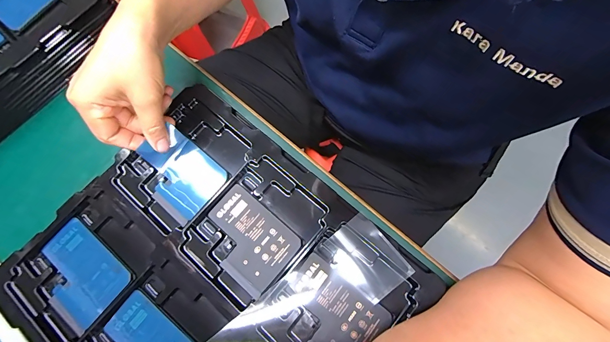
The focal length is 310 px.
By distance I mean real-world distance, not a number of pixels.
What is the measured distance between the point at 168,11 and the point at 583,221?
364 millimetres

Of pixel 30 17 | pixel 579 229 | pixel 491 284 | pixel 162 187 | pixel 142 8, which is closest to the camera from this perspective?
pixel 579 229

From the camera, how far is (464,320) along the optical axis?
218 millimetres

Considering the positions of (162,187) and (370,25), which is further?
(162,187)

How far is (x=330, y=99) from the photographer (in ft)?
1.27

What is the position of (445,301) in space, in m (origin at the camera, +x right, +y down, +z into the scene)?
(0.114, 0.106, 0.251)

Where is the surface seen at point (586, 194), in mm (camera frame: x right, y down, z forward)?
(182, 15, 199)

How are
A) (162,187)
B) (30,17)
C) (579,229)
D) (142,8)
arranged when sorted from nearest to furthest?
1. (579,229)
2. (142,8)
3. (162,187)
4. (30,17)

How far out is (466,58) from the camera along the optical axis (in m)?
0.21

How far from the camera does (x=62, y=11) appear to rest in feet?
1.21

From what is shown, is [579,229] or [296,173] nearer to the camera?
[579,229]

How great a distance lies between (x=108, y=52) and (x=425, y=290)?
33.2 centimetres

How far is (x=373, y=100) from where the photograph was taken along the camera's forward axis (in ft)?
1.07

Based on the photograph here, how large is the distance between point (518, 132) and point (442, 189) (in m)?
0.24

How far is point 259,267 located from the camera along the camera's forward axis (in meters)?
0.28

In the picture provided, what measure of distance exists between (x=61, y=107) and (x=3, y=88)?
5.2 cm

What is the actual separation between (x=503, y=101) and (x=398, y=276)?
6.32 inches

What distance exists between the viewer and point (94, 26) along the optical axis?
0.36 metres

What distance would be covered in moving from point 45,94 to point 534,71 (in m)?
0.48

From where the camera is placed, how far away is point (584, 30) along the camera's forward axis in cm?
15.6

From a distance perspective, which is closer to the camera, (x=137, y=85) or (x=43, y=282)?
(x=137, y=85)

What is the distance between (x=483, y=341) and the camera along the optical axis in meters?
0.21

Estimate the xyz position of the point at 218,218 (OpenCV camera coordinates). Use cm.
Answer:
(-8.3, 4.6, 29.7)
